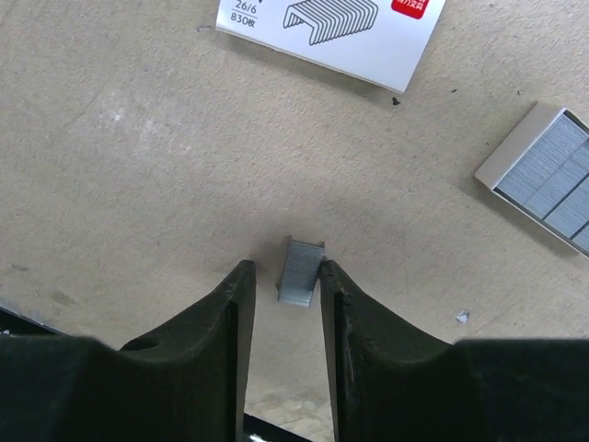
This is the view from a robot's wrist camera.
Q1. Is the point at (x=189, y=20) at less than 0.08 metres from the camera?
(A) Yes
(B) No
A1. B

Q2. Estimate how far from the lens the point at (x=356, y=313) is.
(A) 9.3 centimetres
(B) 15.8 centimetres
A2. A

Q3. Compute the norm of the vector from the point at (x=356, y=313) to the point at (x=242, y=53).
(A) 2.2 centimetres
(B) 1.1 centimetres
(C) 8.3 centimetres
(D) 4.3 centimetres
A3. C

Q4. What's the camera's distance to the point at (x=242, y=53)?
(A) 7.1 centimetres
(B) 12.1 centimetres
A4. B

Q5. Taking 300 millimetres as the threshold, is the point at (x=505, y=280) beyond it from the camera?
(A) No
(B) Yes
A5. A

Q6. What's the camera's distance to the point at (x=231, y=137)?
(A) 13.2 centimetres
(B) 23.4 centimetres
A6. A

